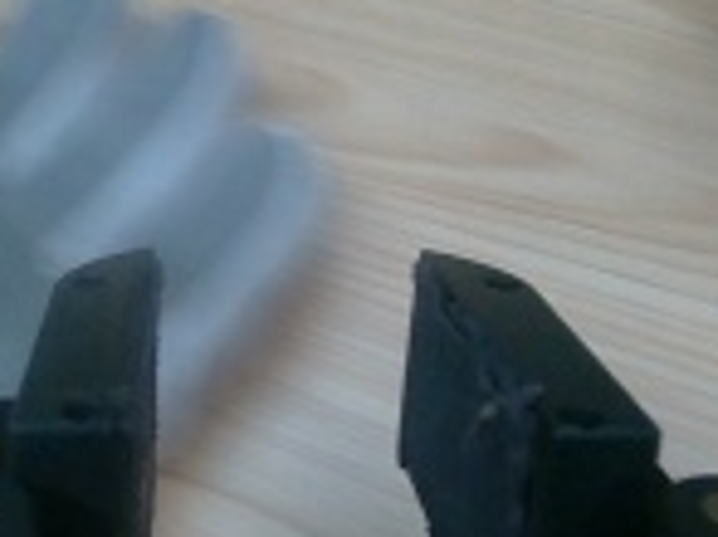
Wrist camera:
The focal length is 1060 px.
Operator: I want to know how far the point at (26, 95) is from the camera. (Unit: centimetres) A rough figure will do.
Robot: 21 centimetres.
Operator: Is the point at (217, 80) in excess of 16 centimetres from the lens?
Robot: Yes
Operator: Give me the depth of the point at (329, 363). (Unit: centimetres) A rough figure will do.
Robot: Roughly 20 centimetres.
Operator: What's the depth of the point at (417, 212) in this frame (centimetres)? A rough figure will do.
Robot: Somewhere near 22 centimetres.
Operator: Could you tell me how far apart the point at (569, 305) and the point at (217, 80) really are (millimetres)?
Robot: They're about 80 millimetres apart.
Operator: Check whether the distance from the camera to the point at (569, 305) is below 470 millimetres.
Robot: Yes
